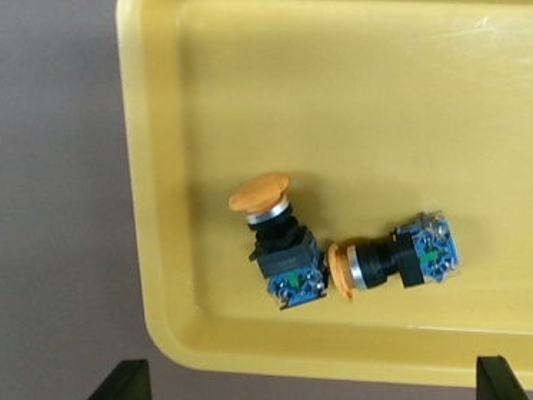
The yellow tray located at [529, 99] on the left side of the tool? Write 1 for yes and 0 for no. 0
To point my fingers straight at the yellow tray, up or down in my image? Up.
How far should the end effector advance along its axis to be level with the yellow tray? Roughly 17.4 cm ahead of the tips.
